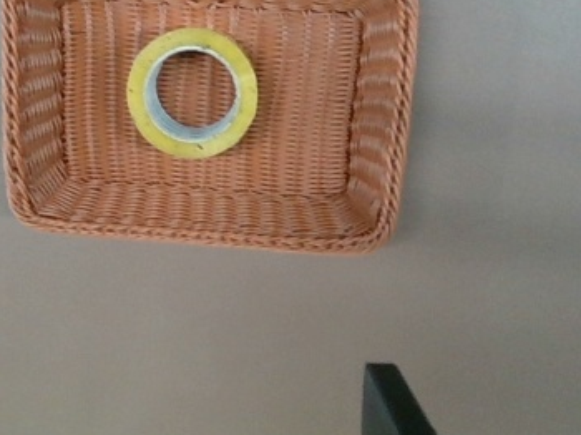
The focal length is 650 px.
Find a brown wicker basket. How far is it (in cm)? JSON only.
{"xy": [312, 180], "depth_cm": 61.5}
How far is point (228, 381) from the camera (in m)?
0.664
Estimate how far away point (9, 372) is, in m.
0.675
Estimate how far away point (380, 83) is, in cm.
55.8
